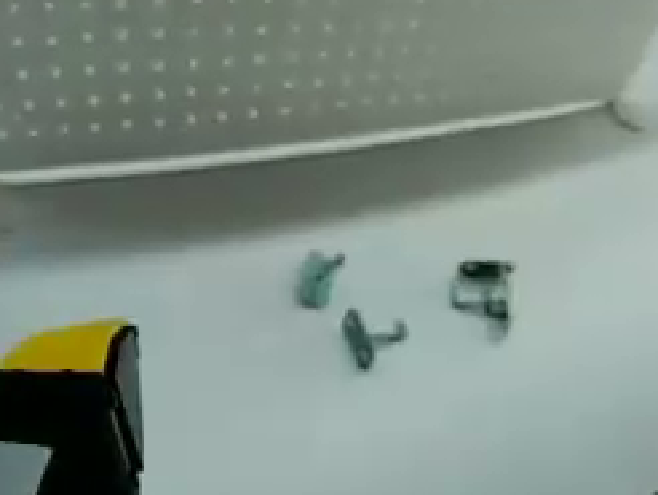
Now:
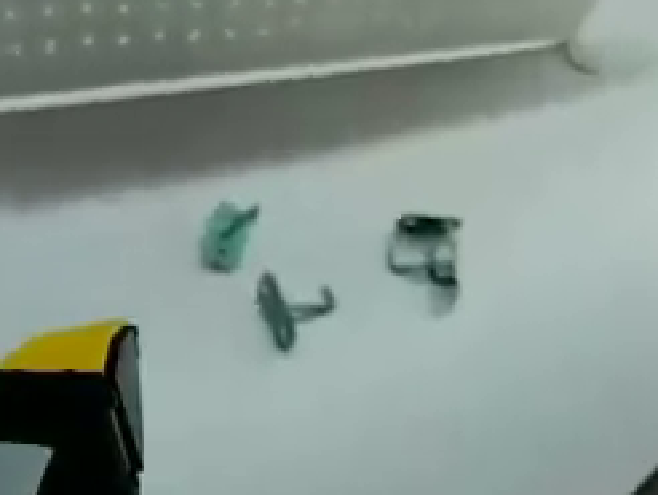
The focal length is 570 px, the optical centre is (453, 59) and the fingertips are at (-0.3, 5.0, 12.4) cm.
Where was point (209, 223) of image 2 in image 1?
[302, 269]
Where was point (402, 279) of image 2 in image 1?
[463, 314]
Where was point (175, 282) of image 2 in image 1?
[272, 316]
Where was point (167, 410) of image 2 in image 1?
[248, 424]
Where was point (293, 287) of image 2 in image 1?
[373, 321]
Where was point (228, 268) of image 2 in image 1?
[318, 306]
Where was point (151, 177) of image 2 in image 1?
[249, 231]
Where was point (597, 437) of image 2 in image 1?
[627, 448]
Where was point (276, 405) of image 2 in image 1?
[349, 421]
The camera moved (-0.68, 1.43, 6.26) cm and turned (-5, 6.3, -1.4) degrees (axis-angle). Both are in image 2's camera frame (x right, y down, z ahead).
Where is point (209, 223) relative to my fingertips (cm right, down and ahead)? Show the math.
In image 1: (302, 269)
Lens distortion: too large to triangulate
Depth by eye ≈ 29.6 cm
Right of the camera ≈ -14.0 cm
Down from the camera ≈ 9.4 cm
Offset = (right, down, depth) − fingertips = (-14.0, 9.4, 29.6) − (-0.3, 5.0, 12.4) = (-13.7, 4.4, 17.2) cm
Would the fingertips close on that exact spot? no
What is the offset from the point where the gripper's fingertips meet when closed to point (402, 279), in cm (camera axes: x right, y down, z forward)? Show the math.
In image 1: (463, 314)
Lens distortion: too large to triangulate
Depth by eye ≈ 32.9 cm
Right of the camera ≈ -3.1 cm
Down from the camera ≈ 13.4 cm
Offset = (right, down, depth) − fingertips = (-3.1, 13.4, 32.9) − (-0.3, 5.0, 12.4) = (-2.8, 8.4, 20.5) cm
Would the fingertips close on that exact spot? no
